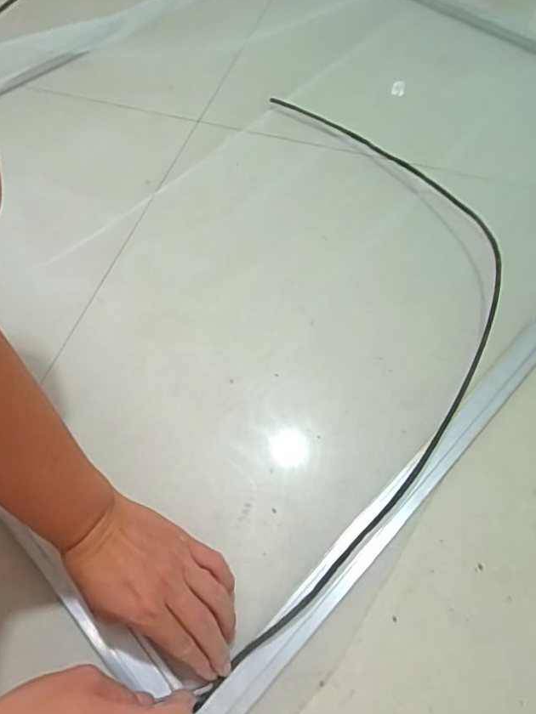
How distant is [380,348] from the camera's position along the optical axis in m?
0.496

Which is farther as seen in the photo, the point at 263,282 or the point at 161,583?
the point at 263,282

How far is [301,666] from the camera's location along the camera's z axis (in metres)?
0.362

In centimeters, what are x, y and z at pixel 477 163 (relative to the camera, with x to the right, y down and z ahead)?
(28.1, -26.0, 64.2)

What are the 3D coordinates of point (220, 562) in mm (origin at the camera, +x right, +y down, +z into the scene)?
(-36, 155, 360)

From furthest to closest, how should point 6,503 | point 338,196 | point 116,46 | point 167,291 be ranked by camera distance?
point 116,46, point 338,196, point 167,291, point 6,503

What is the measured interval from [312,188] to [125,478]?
1.362ft

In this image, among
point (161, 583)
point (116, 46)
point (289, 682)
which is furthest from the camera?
point (116, 46)

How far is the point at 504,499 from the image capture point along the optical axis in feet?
1.385

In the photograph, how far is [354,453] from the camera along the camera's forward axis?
1.459ft

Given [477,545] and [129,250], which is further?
[129,250]

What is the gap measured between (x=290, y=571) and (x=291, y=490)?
67 mm

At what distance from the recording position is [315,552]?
40.2cm

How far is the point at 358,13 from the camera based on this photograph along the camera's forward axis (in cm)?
77.6

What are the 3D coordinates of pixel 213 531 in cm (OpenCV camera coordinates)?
(-4.7, 15.1, 41.2)

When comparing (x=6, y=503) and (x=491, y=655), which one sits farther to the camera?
(x=491, y=655)

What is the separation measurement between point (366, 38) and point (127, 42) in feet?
1.166

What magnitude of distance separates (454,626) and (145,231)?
1.669ft

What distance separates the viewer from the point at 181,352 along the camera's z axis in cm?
49.3

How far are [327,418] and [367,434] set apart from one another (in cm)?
4.0

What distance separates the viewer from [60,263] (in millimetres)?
549

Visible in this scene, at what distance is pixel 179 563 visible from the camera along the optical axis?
335mm

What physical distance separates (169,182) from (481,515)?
0.518 m
